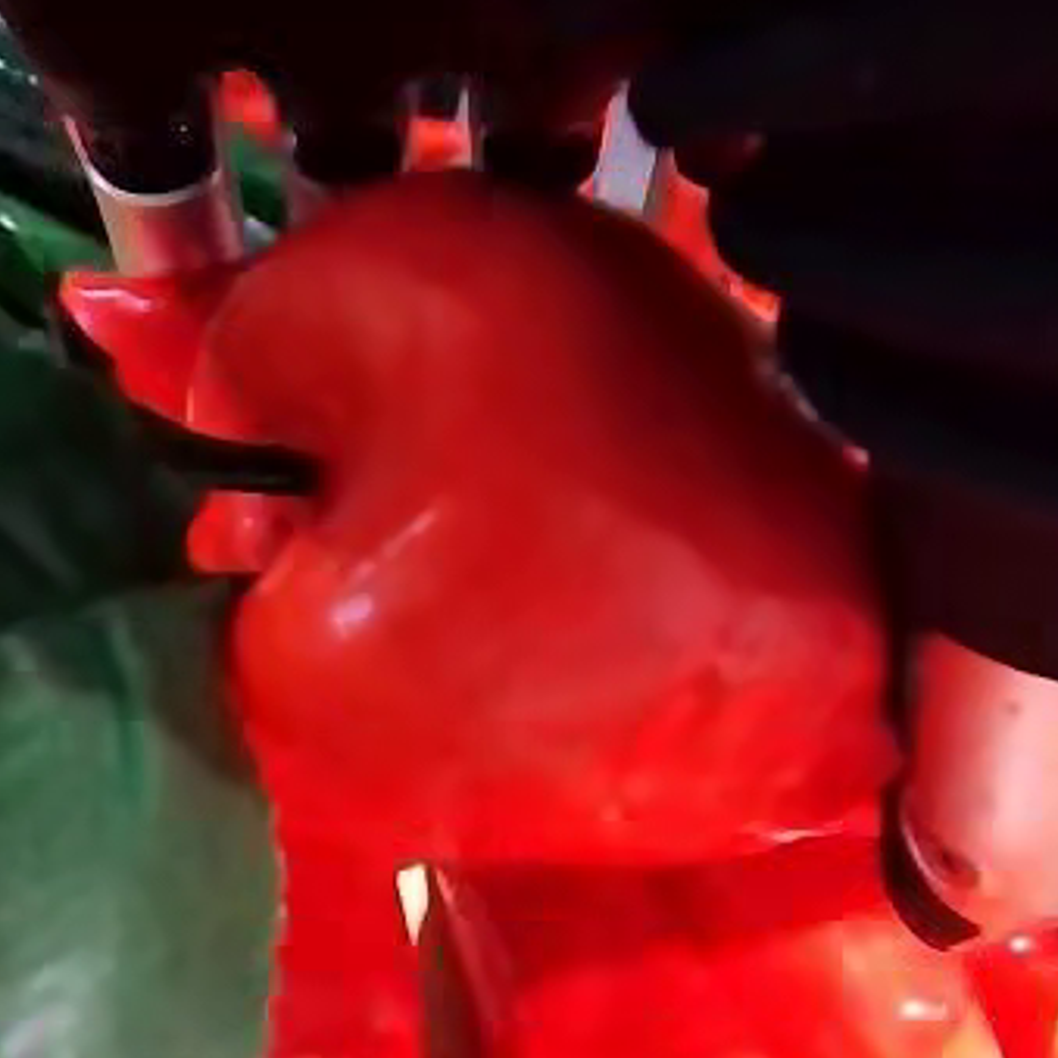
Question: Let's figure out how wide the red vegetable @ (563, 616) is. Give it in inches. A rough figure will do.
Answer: 2 inches

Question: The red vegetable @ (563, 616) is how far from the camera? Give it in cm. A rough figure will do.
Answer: 7 centimetres

